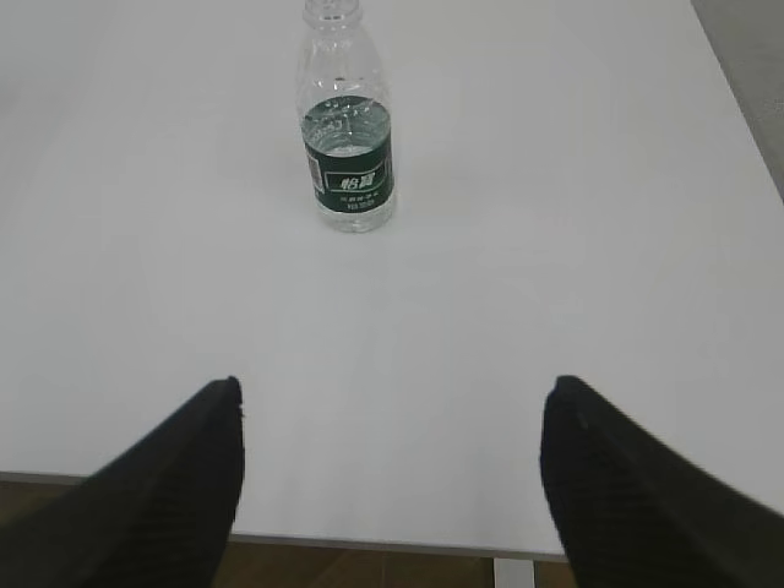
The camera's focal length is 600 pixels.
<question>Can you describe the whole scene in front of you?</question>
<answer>A clear plastic bottle with a dark green label stands near the far side of a plain white tabletop. The rest of the table is empty, and my two dark gripper fingers show at the bottom left and bottom right. A strip of brown floor is visible below the table's near edge.</answer>
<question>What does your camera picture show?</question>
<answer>It shows a transparent, green-labelled bottle on a white table, with my black gripper fingers in the lower corners.</answer>
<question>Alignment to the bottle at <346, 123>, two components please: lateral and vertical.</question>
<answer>Left by 2.1 cm, up by 0.4 cm</answer>
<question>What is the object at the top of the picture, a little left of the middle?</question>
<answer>It is a clear plastic bottle with a green label.</answer>
